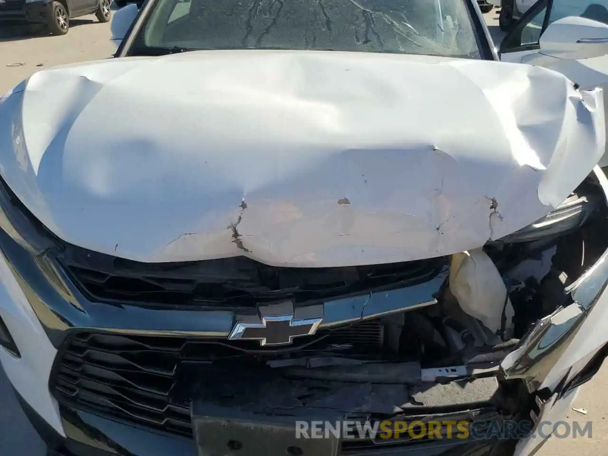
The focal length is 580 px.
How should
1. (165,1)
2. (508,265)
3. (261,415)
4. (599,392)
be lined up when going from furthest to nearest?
(165,1) > (599,392) > (508,265) > (261,415)

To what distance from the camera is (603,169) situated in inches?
138

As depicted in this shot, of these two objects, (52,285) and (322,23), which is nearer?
(52,285)

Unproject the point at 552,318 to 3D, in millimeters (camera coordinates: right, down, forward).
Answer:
(655, 239, 1534)

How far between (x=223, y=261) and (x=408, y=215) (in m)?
0.50

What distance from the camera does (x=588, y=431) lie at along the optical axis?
7.30 feet

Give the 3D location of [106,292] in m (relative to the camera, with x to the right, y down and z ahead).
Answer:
(-0.53, 0.17, 1.57)

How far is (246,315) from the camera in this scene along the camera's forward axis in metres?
1.46

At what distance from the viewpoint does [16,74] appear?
7773mm

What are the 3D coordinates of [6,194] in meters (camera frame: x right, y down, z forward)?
(-0.88, -0.10, 1.73)

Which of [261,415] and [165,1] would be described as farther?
[165,1]

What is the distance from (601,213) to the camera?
1.81 meters

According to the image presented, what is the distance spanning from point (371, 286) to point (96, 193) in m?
0.75

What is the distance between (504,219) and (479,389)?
45 cm

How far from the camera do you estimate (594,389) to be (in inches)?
97.6

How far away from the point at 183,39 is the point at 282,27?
0.48 m

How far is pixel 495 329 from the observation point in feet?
5.55

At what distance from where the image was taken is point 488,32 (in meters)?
2.68

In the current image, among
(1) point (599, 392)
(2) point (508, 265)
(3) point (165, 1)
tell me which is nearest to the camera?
(2) point (508, 265)

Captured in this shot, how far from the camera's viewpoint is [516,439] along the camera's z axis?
161 cm

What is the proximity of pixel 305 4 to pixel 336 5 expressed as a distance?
14 centimetres

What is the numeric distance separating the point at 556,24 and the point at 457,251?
1713 millimetres
